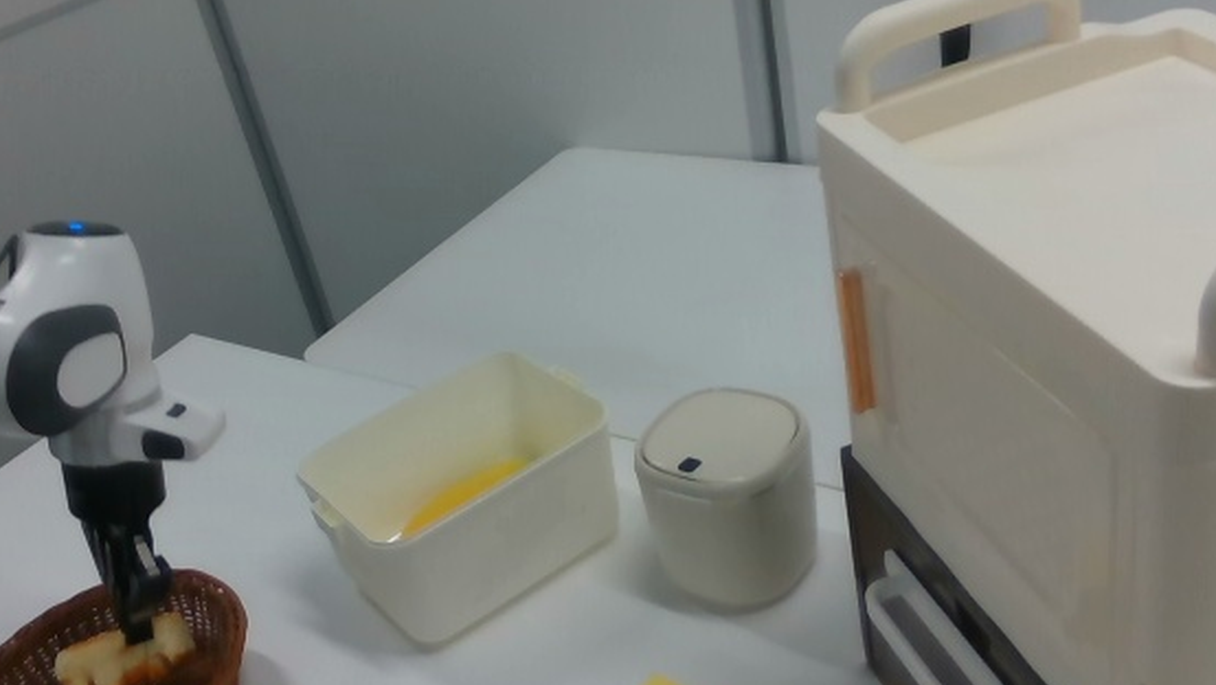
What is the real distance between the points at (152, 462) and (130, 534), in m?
0.06
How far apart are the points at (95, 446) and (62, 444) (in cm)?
2.7
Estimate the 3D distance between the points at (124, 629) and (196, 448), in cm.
20.8
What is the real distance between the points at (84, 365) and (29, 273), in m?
0.08
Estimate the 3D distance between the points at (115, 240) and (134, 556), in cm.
25.5
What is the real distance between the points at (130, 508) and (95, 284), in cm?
18.9
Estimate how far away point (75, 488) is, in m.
1.04
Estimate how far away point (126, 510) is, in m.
1.04
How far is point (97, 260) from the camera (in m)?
0.96
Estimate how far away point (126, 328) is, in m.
0.99
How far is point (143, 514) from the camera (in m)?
1.05
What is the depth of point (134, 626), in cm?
110.5
